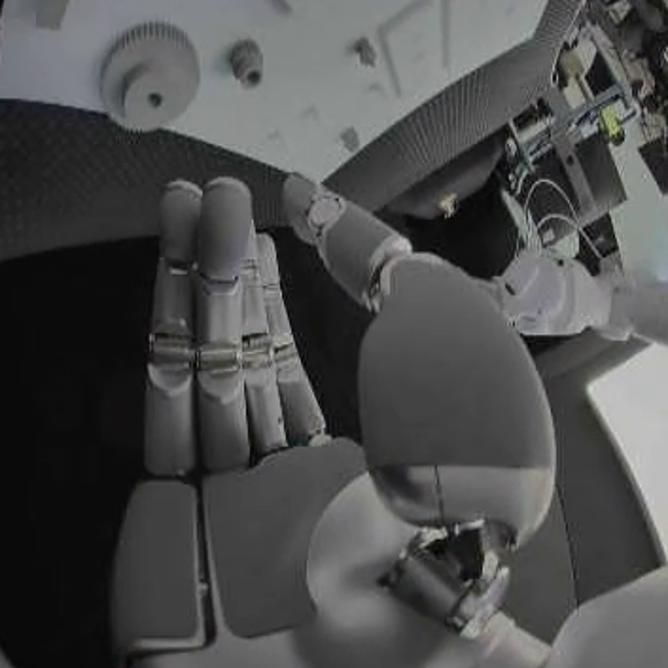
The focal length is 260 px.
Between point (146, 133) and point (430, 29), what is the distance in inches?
9.78

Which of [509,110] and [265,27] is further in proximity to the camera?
[509,110]

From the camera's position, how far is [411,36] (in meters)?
0.152

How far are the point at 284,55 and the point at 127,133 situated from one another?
124mm

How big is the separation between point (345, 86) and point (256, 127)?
0.091 meters

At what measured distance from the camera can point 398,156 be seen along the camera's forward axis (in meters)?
0.428

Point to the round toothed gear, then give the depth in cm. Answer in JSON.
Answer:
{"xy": [146, 74], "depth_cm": 8.0}

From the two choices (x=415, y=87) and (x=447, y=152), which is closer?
(x=415, y=87)

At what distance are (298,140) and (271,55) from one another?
4.50 inches

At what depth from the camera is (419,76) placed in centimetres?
21.3

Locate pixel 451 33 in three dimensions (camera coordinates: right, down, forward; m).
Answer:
(0.116, -0.228, 0.159)

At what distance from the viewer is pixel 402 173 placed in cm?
53.5

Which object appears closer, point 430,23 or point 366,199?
point 430,23

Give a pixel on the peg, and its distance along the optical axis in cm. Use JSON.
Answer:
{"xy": [245, 67], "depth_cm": 11.3}

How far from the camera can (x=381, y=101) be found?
239 millimetres

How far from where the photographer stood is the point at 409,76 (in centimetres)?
20.7

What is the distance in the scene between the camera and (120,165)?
0.140 m

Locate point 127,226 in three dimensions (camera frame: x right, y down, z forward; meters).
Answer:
(-0.222, -0.086, 0.209)

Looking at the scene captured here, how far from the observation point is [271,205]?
36.5 centimetres
